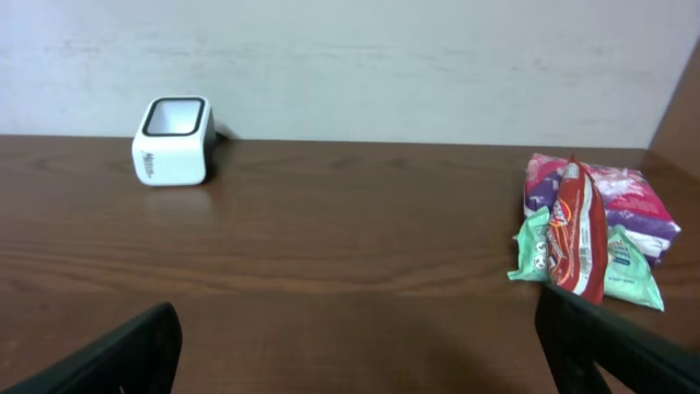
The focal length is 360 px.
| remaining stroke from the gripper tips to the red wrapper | 19.8 centimetres |
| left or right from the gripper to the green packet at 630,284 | right |
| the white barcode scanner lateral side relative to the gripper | left |
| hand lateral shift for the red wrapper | right by 20.0 centimetres |
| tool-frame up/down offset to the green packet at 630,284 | down by 12.8 centimetres |
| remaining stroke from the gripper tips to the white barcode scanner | 36.2 centimetres |
